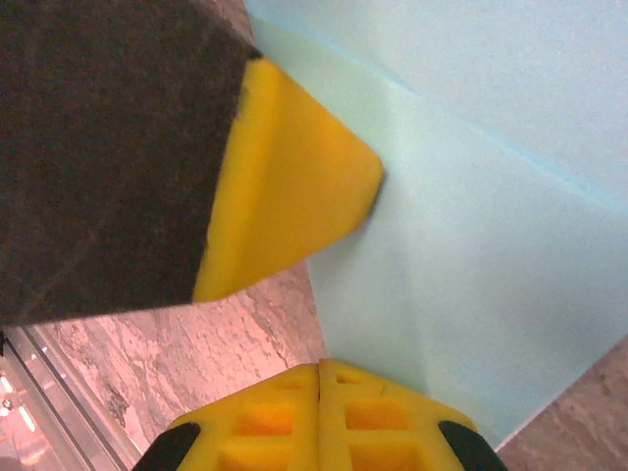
Taking depth into account, point (442, 389) and the sheet located at (480, 254) are 30 mm apart.
Taking depth into account, point (397, 282) and point (376, 285) are 5 mm apart.
Taking depth into account, point (174, 346) and point (391, 311) are 87 mm apart.
Taking depth into account, point (575, 327) and point (410, 300) are 29 mm apart.
The range from the camera to the sheet located at (480, 254) is 70 mm.
Seen from the camera, point (391, 311) lies at a depth of 83 mm.
Point (410, 300) is at a depth of 80 mm.
